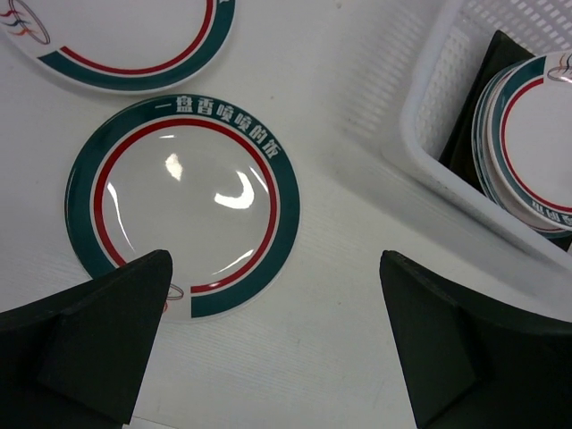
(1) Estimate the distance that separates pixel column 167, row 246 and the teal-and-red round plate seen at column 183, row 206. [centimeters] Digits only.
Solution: 4
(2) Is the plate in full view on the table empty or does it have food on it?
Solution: The plate is empty.
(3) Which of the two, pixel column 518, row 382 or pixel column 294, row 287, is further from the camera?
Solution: pixel column 294, row 287
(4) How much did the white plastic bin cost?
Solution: The photo can't tell us what the bin cost.
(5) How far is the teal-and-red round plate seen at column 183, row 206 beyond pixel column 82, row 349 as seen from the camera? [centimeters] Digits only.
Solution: 23
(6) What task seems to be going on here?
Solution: Moving plates between the table and a bin
